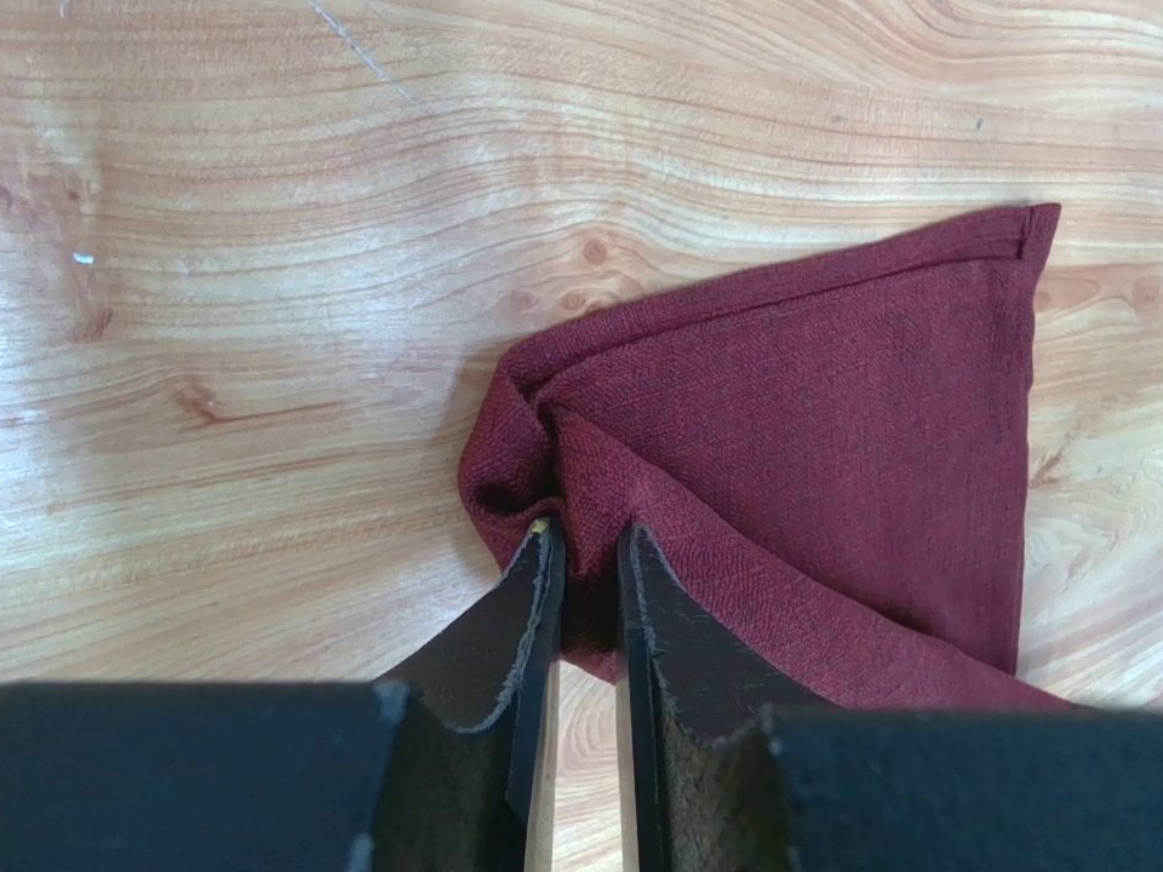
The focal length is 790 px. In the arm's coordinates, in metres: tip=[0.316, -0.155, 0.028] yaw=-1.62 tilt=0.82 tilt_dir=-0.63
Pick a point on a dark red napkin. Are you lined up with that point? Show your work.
Dark red napkin: pixel (775, 409)
Going straight down, the gripper lands at: (541, 512)
Offset right in the image: about 0.063 m
Offset up in the image: about 0.017 m
Image right, in the arm's axes = (cos(yaw), sin(yaw)) = (cos(-1.62), sin(-1.62)) = (-0.049, -0.999)
Image up, in the arm's axes = (-sin(yaw), cos(yaw)) = (0.999, -0.049)
Move = offset right * image right + offset up * image up = 0.063 * (-0.049, -0.999) + 0.017 * (0.999, -0.049) = (0.014, -0.064) m
New position = tip + move = (0.316, -0.155) + (0.014, -0.064) = (0.330, -0.219) m
Distance to move = sqrt(0.014^2 + (-0.064)^2) = 0.066 m
Lined up (within 0.02 m)? 0.066 >= 0.02, so no
